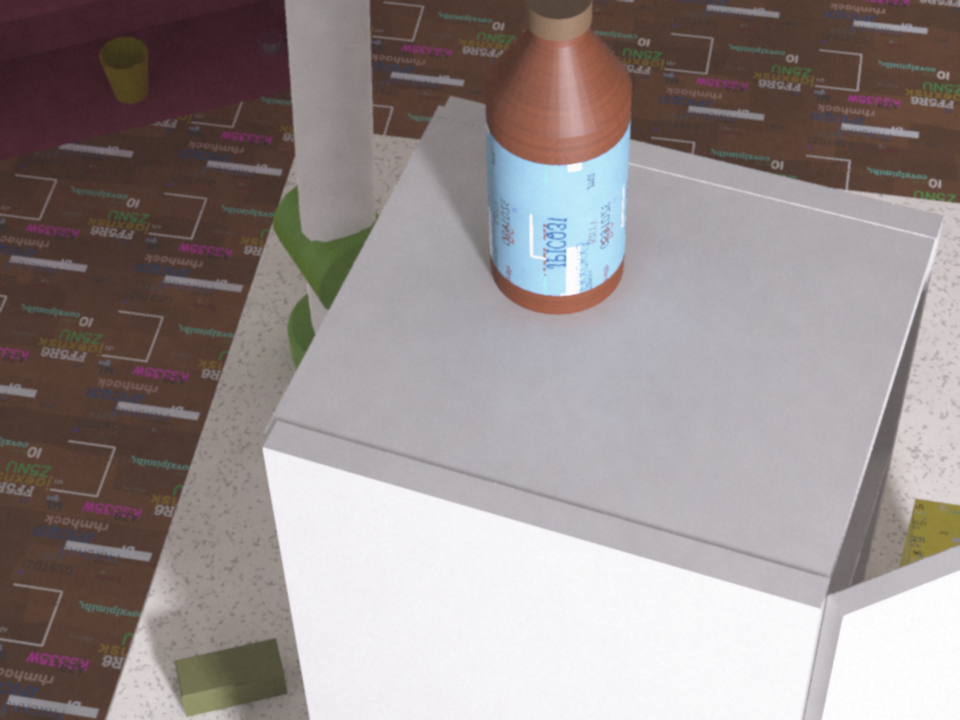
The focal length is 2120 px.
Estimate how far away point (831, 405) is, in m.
1.026
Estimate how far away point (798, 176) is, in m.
3.194
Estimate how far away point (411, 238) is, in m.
1.100
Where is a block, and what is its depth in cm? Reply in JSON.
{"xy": [230, 677], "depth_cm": 155.0}
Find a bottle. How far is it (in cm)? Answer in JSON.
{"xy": [557, 161], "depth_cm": 98.0}
